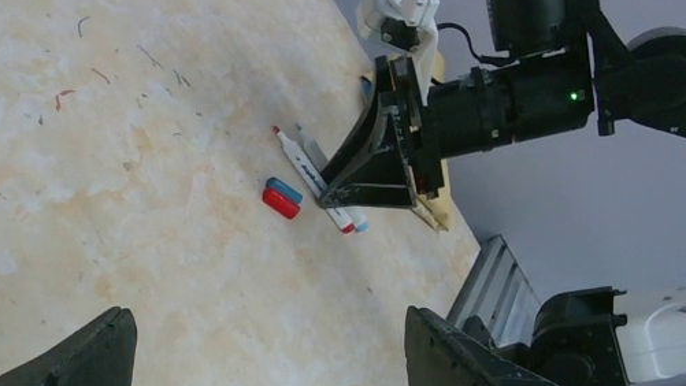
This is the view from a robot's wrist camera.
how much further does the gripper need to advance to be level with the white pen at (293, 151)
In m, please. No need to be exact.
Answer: around 0.31 metres
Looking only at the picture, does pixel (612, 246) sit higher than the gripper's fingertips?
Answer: yes
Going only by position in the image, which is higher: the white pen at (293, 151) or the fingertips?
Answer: the white pen at (293, 151)
